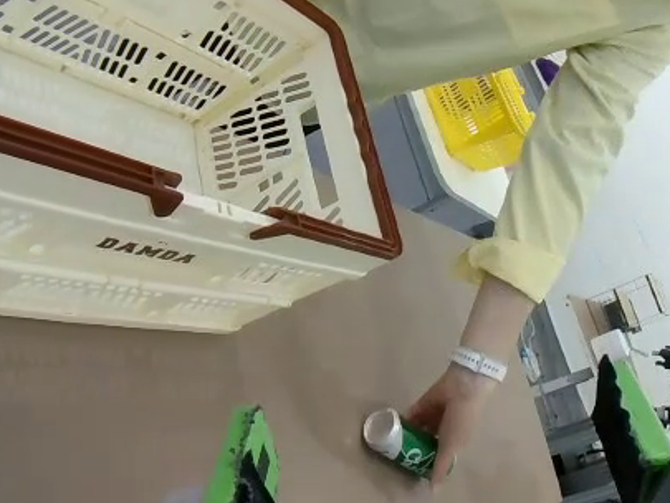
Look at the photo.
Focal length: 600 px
depth reading for the basket located at x=38, y=141 (cm): 23.6
estimated 3D distance, the basket located at x=38, y=141 to the green can located at x=404, y=447 (cm): 54.7
the surface at x=91, y=493 distance to camera (cm): 39.3
sensor-to-green can located at x=404, y=447 distance (cm): 66.3
depth reading for the surface at x=660, y=311 (cm): 271.9
